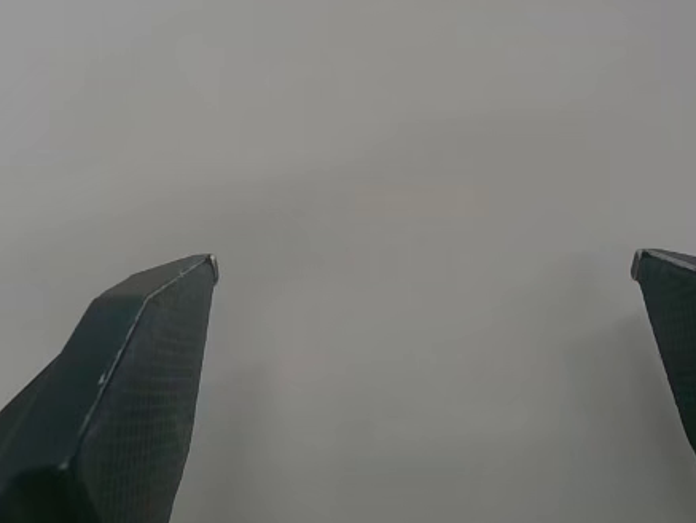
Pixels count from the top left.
Roughly how far is the spot at x=88, y=340 from the spot at x=125, y=311 in the actual scene? Use inches. Tell me briefly.
Approximately 0.2 inches.
Okay, the spot at x=137, y=311 versus the spot at x=332, y=428: which one's closer to the camera? Tell me briefly.
Should be the spot at x=137, y=311.
Tell me the distance from the camera to the spot at x=406, y=393. Use inches. Tell me briefly.
Roughly 4.3 inches.
How far into the scene is the spot at x=88, y=340, counting from the camera? Use inches. Tell me briefly.
2.6 inches, roughly.
At what distance from the camera does the spot at x=193, y=354 appear? Use inches. Tell me briefly.
3.6 inches, roughly.
